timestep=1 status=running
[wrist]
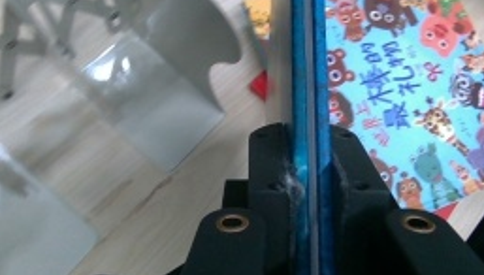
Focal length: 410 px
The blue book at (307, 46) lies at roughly 9.4 cm from the camera.
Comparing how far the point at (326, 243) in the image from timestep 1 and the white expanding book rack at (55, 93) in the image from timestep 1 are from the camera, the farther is the white expanding book rack at (55, 93) in the image from timestep 1.
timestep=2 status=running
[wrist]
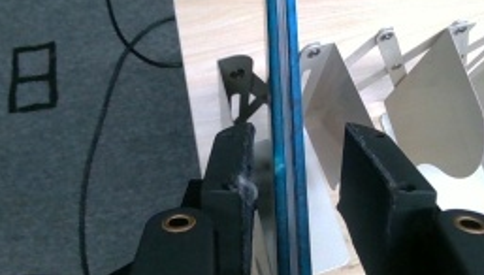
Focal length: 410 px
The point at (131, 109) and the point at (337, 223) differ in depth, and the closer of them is the point at (337, 223).
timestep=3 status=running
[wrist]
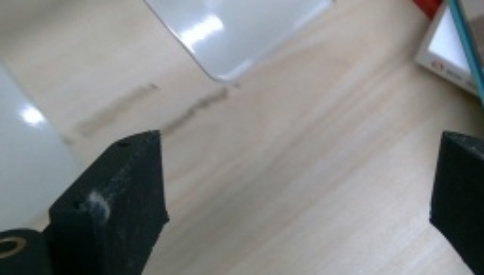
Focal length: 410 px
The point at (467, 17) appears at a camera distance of 19.5 cm.
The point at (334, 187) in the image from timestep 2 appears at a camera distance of 38.7 cm.
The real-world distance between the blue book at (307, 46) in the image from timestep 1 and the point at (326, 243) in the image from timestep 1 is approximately 4.4 cm.
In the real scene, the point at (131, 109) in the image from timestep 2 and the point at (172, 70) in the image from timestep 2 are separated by 15.9 cm, point to point.
